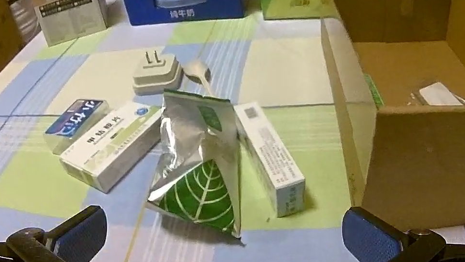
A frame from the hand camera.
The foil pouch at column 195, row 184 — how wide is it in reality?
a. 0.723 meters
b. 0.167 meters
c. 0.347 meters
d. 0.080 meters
d
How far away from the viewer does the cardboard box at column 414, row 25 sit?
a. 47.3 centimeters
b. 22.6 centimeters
a
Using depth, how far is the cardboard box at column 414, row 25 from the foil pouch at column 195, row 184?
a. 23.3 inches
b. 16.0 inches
b
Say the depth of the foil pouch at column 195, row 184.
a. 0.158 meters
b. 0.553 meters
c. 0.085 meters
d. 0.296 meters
d
